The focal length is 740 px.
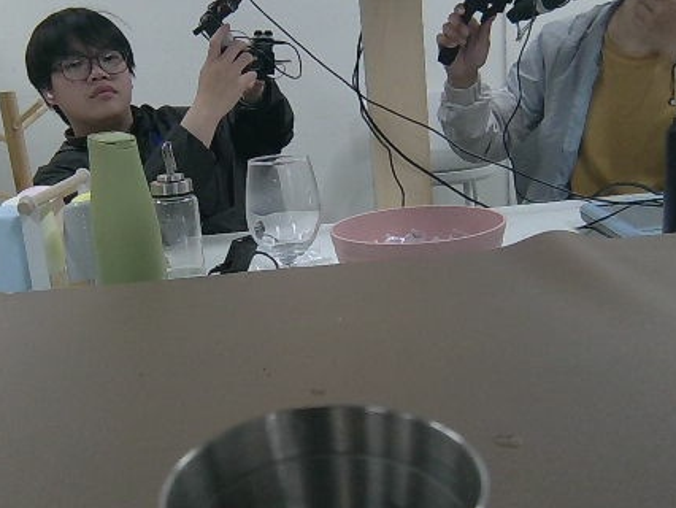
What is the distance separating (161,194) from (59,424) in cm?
50.6

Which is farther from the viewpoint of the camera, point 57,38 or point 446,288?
point 57,38

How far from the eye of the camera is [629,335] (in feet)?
1.50

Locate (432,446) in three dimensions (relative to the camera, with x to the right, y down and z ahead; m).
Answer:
(0.015, 0.032, 0.122)

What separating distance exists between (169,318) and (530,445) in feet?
1.03

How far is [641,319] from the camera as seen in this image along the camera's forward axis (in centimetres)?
48.2

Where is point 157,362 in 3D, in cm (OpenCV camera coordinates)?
(-11.7, 7.1, 47.2)

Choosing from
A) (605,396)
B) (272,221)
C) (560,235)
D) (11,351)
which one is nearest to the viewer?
(605,396)

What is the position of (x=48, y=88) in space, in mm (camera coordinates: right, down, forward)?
(-539, -309, 1350)

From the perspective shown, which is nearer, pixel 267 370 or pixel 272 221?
pixel 267 370

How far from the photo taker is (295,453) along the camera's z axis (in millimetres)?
124

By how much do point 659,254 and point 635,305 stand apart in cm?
13.1

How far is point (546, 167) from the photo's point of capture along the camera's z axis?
1.64 meters

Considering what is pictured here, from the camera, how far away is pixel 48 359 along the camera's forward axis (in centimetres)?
49.4

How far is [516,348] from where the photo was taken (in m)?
0.45

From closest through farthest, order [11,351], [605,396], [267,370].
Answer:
[605,396], [267,370], [11,351]

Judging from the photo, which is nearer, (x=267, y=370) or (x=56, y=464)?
(x=56, y=464)

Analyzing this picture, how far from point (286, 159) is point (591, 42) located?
43.12 inches

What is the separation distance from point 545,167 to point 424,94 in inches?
20.26

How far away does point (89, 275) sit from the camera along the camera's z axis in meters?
0.78

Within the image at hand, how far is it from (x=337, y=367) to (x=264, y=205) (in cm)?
31.5

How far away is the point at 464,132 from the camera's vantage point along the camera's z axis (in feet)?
5.05

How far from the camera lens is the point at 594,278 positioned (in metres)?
0.57
